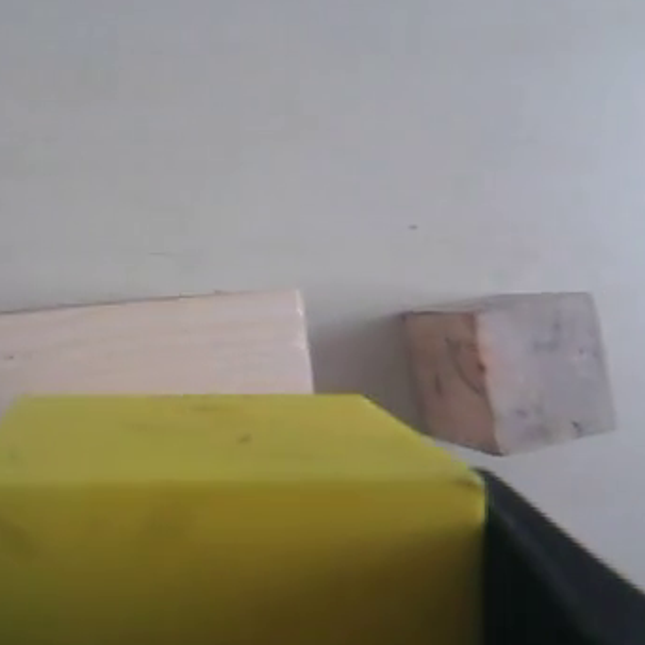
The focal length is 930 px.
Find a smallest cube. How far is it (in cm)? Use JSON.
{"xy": [508, 368], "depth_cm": 25.1}
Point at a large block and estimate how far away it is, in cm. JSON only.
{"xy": [195, 585], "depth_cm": 10.0}
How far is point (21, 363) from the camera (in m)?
0.177
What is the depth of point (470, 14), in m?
0.298
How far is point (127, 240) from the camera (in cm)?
26.4
